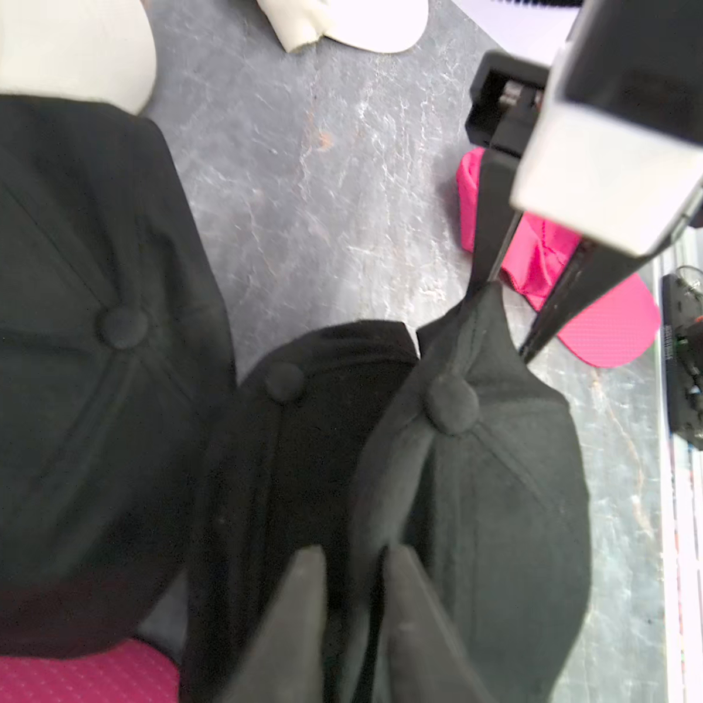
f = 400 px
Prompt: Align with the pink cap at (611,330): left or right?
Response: Right

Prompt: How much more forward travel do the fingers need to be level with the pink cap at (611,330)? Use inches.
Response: 11.2 inches

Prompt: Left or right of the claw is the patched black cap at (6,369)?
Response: Left

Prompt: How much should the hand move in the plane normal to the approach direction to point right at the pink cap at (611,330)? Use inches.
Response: 10.1 inches right; 2.8 inches down

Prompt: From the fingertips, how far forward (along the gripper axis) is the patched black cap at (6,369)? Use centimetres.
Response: 4.0 centimetres

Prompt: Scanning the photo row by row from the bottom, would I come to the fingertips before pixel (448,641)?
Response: No

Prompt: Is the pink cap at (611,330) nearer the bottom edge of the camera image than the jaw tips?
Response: No

